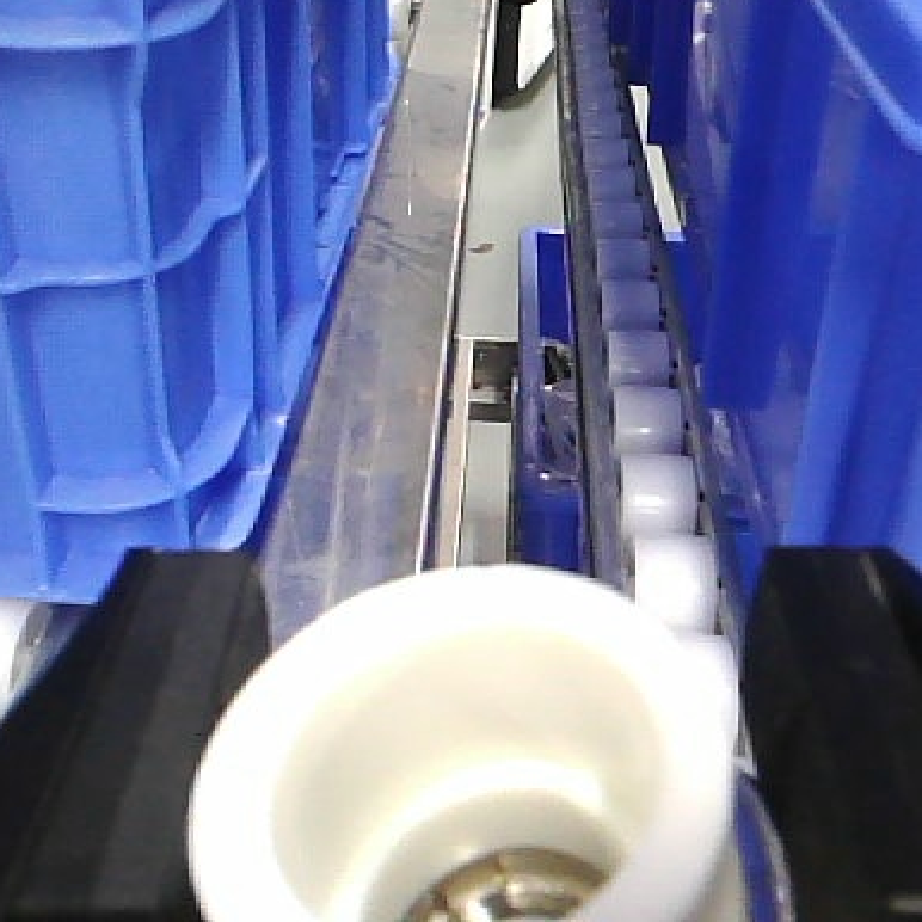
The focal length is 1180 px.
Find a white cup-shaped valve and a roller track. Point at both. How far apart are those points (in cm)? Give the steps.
White cup-shaped valve: at (469, 758), depth ≈ 9.4 cm
Roller track: at (641, 419), depth ≈ 35.7 cm
Gap across the image ≈ 4.3 cm
Depth gap = 35.7 - 9.4 = 26.3 cm
Distance = sqrt(gap across the image^2 + depth gap^2) = sqrt(4.3^2 + 26.3^2) = 26.6 cm
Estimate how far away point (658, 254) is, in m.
0.459
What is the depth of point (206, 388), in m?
0.279
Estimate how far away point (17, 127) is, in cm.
22.3
